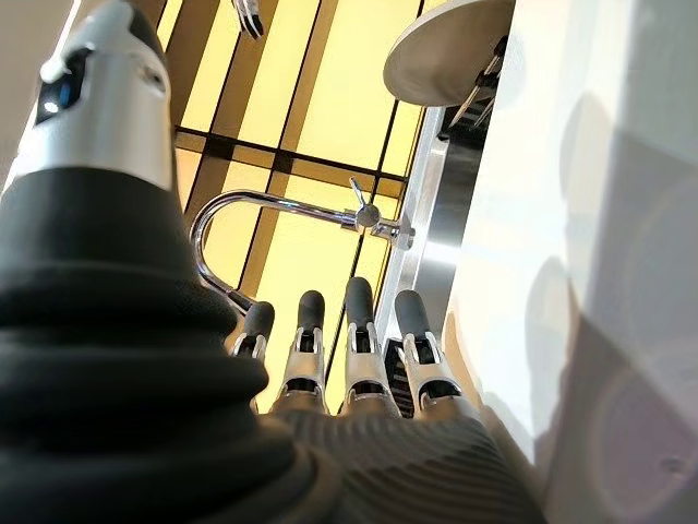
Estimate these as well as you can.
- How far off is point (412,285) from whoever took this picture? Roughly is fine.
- Somewhere near 60 cm.
